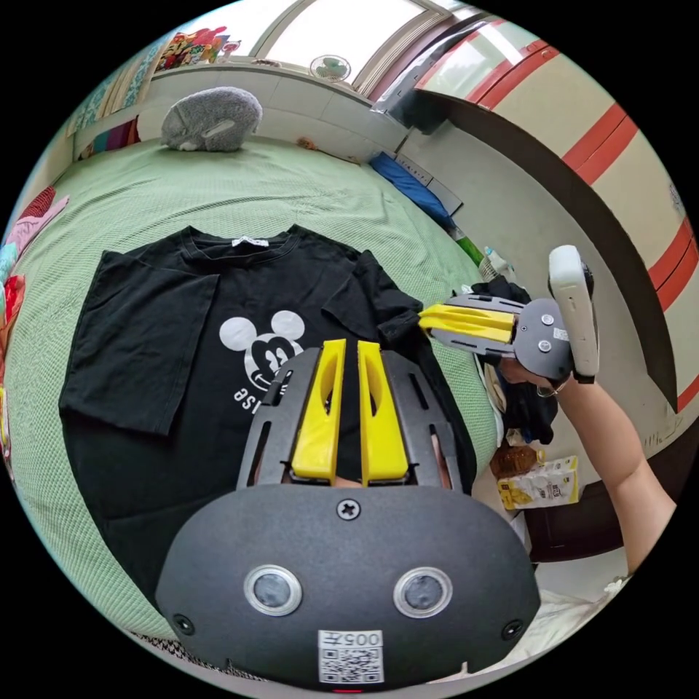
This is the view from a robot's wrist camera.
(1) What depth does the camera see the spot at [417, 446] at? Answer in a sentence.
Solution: The range from the camera to the spot at [417, 446] is 6.9 cm.
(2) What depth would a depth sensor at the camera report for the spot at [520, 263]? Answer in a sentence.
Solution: The depth of the spot at [520, 263] is 77.3 cm.
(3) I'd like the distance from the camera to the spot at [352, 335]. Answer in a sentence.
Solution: Looking through the camera, the spot at [352, 335] is about 30.0 cm away.
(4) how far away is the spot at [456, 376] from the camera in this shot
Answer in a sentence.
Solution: The range from the camera to the spot at [456, 376] is 36.9 cm.
